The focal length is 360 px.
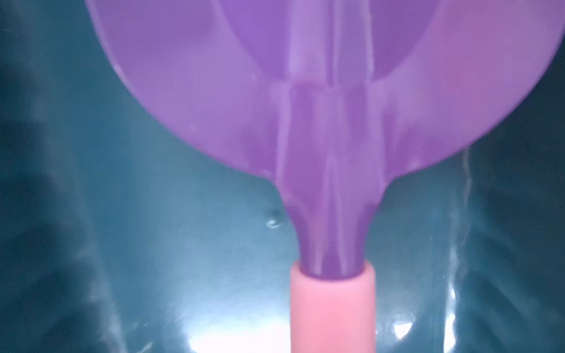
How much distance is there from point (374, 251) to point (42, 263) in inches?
4.27

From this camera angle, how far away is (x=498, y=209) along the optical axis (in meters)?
0.11

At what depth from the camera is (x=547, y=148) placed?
0.08 meters

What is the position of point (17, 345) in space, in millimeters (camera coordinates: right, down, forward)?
(-78, 47, 118)

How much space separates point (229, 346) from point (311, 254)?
9.1 centimetres

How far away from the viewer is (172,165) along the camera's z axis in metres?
0.12

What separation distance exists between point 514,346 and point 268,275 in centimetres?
8.5

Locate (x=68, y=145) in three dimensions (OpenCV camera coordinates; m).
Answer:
(-0.066, -0.009, 0.124)

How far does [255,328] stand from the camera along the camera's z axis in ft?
0.46

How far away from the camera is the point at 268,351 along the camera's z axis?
0.14 metres

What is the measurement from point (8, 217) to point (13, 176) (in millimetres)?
11

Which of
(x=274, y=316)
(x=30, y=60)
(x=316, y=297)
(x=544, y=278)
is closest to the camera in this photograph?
(x=316, y=297)

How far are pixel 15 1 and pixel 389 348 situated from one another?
0.530 feet

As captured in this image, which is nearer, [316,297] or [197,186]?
[316,297]

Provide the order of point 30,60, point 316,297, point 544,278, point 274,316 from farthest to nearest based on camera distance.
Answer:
point 274,316
point 30,60
point 544,278
point 316,297

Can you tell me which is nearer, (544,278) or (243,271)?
(544,278)

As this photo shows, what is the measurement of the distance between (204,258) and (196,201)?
0.02 metres

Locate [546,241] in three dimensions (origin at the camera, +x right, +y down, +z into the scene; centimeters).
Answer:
(7.0, 1.6, 8.5)

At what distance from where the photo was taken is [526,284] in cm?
9.4

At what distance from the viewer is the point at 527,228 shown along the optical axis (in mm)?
93

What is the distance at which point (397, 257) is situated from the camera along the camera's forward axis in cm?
12.6

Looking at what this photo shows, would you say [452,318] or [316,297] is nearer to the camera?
[316,297]

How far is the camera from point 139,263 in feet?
0.44
